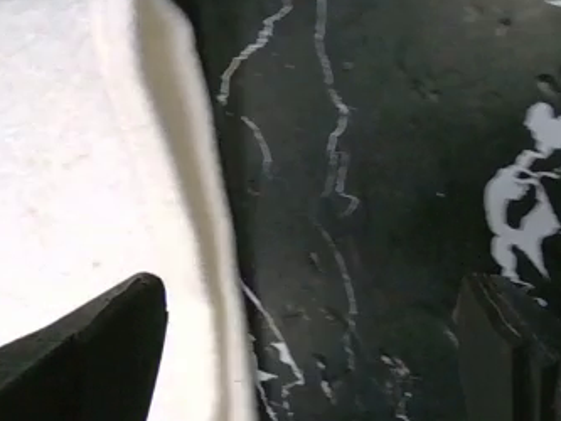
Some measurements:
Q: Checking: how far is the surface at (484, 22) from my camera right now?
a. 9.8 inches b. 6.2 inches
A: b
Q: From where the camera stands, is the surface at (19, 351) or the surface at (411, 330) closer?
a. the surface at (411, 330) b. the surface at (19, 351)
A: b
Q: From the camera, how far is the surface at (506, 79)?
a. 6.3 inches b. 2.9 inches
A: a
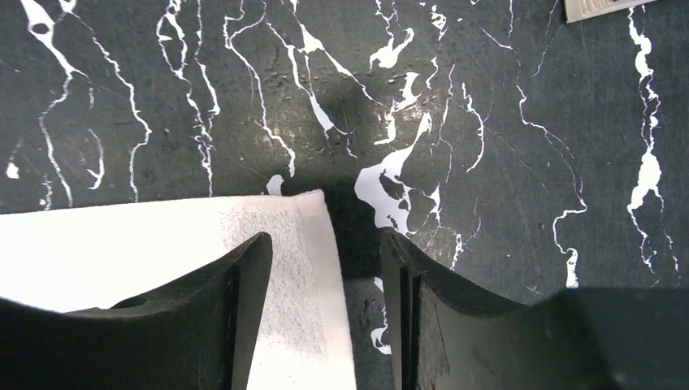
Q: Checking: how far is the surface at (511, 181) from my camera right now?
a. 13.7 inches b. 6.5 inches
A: b
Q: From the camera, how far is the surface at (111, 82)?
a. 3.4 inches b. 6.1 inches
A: b
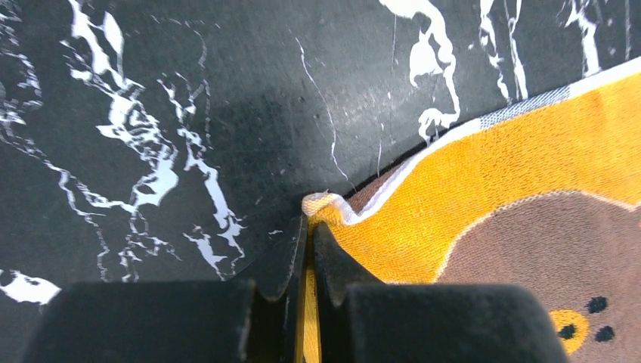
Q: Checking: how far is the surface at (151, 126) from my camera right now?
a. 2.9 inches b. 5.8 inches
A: b
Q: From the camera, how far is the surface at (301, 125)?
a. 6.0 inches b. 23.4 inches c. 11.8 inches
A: a
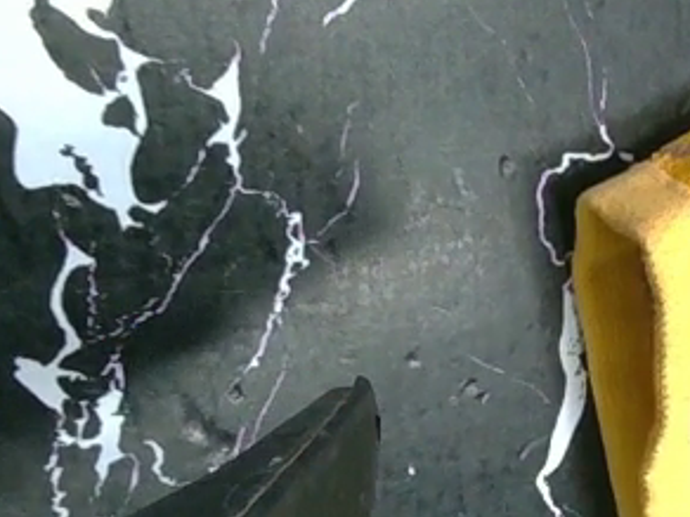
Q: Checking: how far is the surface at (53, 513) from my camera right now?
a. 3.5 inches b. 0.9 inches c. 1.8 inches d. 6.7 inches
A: d
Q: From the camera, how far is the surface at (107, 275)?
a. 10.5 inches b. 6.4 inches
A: b
